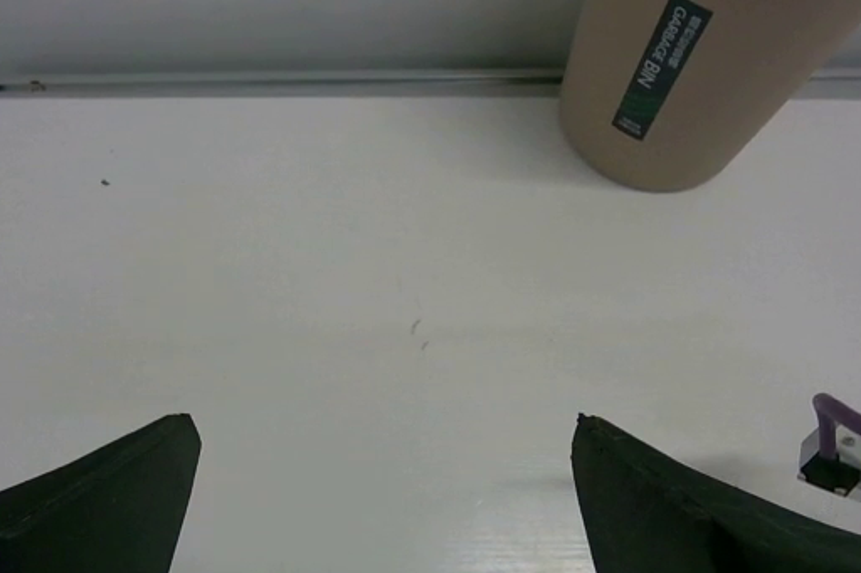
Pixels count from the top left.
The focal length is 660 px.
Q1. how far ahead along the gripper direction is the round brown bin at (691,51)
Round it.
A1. roughly 32 cm

